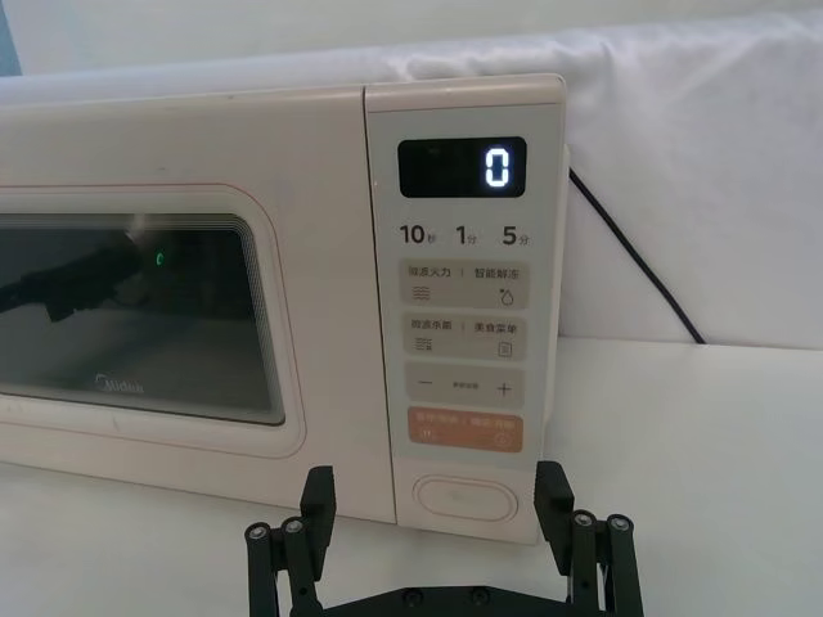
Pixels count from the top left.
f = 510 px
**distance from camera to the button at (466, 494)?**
approximately 0.277 meters

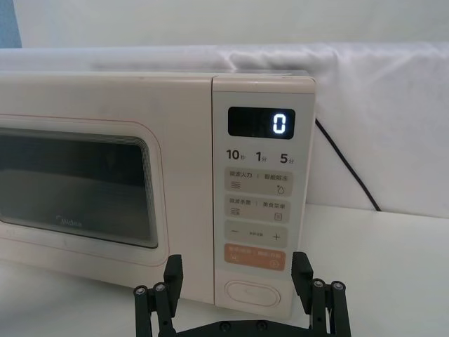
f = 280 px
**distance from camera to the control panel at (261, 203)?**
approximately 0.244 meters

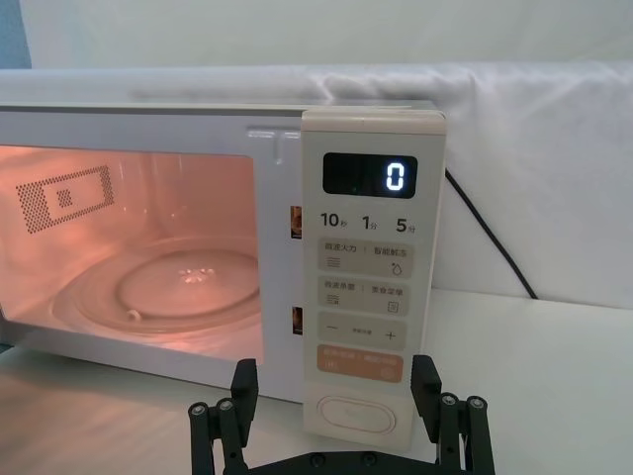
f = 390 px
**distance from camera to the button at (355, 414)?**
approximately 0.284 meters

